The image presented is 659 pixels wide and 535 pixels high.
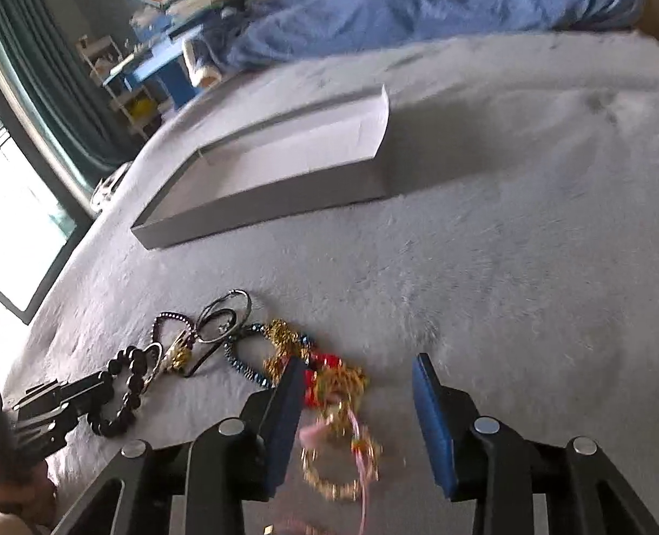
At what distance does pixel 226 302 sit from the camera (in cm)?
25.0

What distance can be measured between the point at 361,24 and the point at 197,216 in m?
0.786

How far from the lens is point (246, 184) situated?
375 millimetres

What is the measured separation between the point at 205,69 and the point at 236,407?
1.099 metres

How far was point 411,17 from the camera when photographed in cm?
67.5

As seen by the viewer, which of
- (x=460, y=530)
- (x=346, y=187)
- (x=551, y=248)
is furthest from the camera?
(x=346, y=187)

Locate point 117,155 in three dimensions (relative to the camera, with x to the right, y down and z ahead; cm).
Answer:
(-138.6, -73.6, 176.4)

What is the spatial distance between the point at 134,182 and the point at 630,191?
2.559 ft

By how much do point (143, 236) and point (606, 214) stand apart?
0.434 metres

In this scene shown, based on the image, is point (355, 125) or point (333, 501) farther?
point (355, 125)

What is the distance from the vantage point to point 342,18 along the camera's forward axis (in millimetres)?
749

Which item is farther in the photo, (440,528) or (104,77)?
(104,77)

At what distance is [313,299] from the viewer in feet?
0.715

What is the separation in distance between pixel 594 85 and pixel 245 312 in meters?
0.497

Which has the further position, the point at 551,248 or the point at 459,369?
the point at 551,248

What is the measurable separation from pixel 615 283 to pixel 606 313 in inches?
0.91

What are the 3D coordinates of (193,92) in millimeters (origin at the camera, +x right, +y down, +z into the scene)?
(-867, -1100, 1759)

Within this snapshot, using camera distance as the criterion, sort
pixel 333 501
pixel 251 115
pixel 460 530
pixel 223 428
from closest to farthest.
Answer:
pixel 223 428 → pixel 460 530 → pixel 333 501 → pixel 251 115

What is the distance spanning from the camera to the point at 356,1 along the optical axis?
711 mm

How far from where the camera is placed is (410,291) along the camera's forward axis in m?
0.193

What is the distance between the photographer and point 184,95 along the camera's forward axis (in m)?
1.724

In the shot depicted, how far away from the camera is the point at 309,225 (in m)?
0.273

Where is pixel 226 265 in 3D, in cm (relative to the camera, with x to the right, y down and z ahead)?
(-9.0, -0.3, 28.3)
